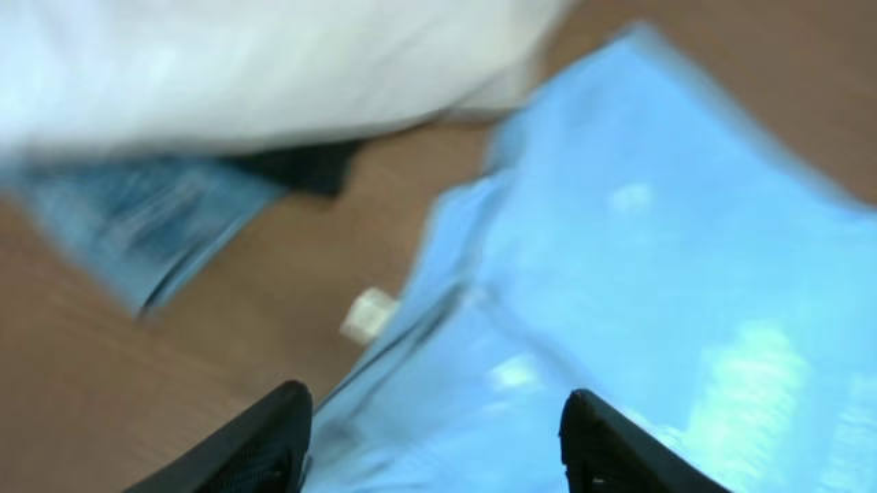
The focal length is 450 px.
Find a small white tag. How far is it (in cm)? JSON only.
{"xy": [373, 310], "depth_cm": 28.9}
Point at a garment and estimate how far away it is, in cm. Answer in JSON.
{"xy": [647, 267], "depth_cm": 30.1}
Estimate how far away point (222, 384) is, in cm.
28.0
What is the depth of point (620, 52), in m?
0.315
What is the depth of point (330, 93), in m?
0.227
